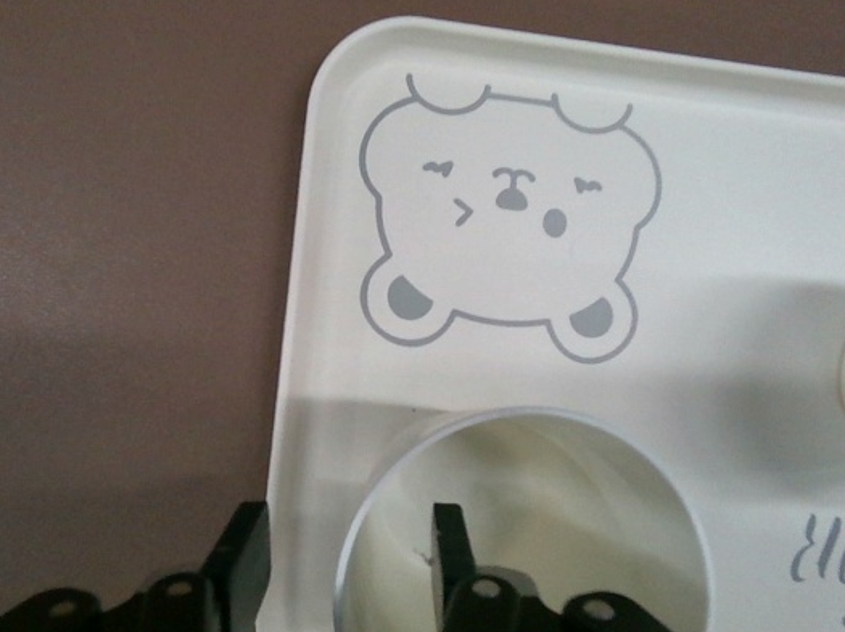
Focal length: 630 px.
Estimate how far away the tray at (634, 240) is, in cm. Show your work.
Actual size ≈ 19.3 cm
Opposite edges: (282, 360), (839, 360)
Size in pixels = 839 − 282 = 557 px
Distance = focal length × actual size ÷ size in pixels = 630 × 19.3 ÷ 557 = 21.8 cm
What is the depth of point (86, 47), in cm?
20.5
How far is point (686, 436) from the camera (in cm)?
21.2
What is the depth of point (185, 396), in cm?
20.3
